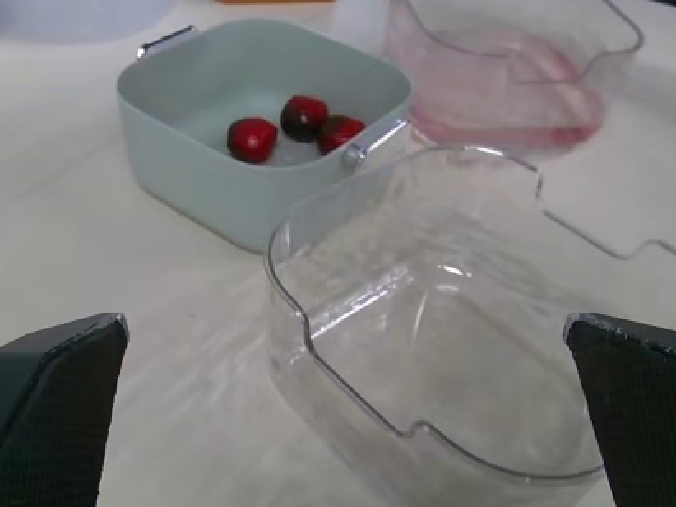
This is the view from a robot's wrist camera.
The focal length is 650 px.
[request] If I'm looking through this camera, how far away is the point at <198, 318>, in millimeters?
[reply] ~315 millimeters
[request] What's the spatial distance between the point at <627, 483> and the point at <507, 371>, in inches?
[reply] ~9.1 inches
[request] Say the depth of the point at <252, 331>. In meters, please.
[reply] ~0.312 meters
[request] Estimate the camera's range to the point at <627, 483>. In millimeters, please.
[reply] ~87 millimeters
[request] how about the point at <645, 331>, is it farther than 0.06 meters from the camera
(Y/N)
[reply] Y
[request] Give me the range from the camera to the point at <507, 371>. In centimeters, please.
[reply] ~31.4 centimeters
